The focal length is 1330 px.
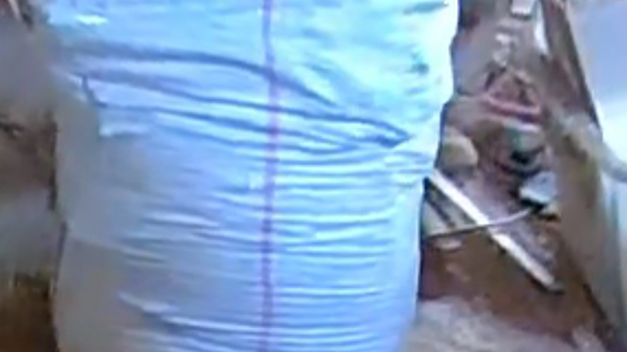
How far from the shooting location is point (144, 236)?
1470 millimetres

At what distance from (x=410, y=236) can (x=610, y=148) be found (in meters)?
0.310

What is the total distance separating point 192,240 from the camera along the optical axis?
1.459 metres

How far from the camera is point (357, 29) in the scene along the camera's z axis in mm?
1384

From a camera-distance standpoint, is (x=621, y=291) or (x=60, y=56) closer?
(x=60, y=56)

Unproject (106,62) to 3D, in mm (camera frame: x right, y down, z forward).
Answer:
(-211, -116, 1370)

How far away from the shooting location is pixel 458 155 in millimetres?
2028

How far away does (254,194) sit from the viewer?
1.428 meters

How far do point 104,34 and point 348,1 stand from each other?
0.253m

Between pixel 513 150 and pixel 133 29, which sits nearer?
pixel 133 29

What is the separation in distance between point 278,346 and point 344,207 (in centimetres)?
18.5

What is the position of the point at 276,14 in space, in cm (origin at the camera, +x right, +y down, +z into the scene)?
(-3.8, -16.5, 136.2)

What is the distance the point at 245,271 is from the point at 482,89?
83.5cm

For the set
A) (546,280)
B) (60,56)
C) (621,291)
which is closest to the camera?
(60,56)

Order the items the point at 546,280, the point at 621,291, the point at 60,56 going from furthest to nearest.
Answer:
the point at 546,280 → the point at 621,291 → the point at 60,56

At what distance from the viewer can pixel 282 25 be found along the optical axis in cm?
136.2

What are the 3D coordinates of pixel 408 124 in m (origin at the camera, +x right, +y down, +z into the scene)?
(0.103, -0.056, 1.448)

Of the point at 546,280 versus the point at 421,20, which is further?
the point at 546,280

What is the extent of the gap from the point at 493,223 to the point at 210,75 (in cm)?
75.5

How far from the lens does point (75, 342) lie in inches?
63.37

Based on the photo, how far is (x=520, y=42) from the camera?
88.19 inches

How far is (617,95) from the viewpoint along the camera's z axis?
1.757 meters

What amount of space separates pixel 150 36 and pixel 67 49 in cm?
8.6
